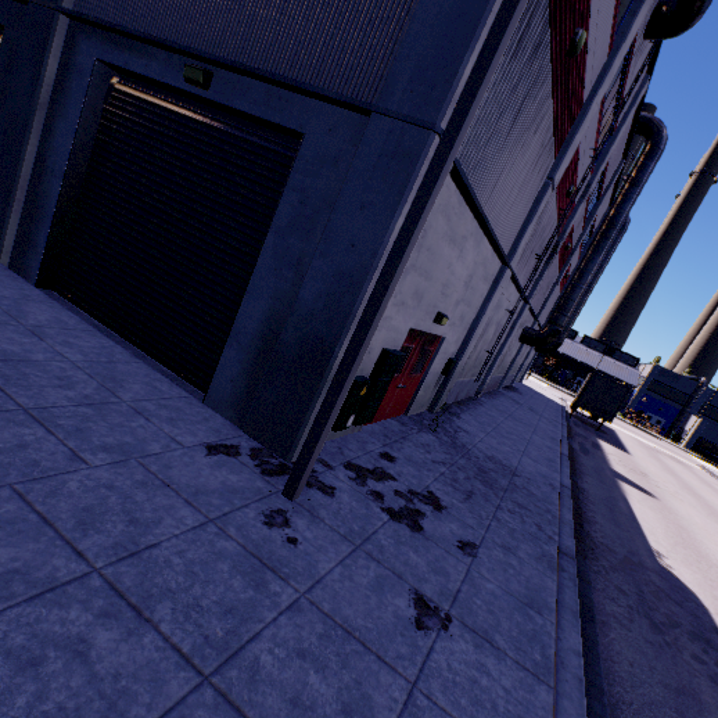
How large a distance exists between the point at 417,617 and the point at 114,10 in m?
10.9

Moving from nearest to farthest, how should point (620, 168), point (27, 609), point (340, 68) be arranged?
point (27, 609) → point (340, 68) → point (620, 168)

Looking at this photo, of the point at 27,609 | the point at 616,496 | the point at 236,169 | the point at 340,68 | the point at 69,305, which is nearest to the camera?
the point at 27,609

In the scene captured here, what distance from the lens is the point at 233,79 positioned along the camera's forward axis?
288 inches

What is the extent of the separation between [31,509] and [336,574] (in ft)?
9.39

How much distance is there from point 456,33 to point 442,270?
13.2 feet

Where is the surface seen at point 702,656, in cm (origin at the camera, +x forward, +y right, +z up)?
(679, 563, -488)

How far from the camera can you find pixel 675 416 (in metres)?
71.2

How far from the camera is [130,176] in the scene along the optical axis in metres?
8.74

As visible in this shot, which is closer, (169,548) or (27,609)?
(27,609)

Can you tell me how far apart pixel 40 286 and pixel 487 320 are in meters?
12.4

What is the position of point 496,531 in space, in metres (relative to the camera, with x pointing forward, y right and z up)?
(7.37, 2.38, -2.98)

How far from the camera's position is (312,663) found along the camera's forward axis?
3429 mm

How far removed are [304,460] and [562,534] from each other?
6.02 metres

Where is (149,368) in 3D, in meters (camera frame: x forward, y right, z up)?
(7.70, -3.58, -0.18)

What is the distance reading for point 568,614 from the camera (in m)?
5.73

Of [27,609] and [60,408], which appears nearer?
[27,609]

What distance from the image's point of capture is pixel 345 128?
6.46 m

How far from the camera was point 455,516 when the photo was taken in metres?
7.24

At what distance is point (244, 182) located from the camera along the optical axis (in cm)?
762

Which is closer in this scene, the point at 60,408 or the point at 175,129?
the point at 60,408

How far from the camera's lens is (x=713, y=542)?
14886 mm

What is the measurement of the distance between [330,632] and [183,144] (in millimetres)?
8093
